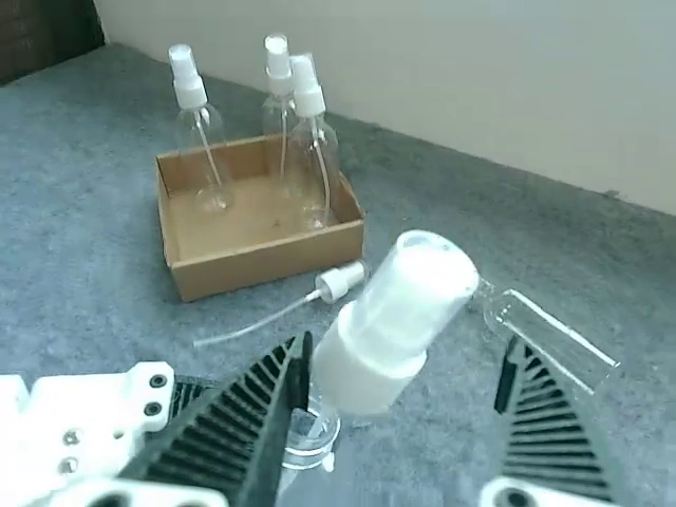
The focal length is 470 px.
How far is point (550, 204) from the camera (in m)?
0.467
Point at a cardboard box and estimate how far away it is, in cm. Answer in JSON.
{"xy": [203, 259], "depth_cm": 35.0}
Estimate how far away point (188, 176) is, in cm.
44.5
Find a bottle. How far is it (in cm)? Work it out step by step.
Pixel: (198, 121)
Endpoints: (187, 45), (210, 211)
Size in pixels = √((210 − 187)² + (211 − 45)²) = 168 px
Actual size ≈ 14.9 cm
Distance = focal length × actual size / size in pixels = 470 × 14.9 / 168 = 41.7 cm
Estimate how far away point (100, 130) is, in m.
0.554
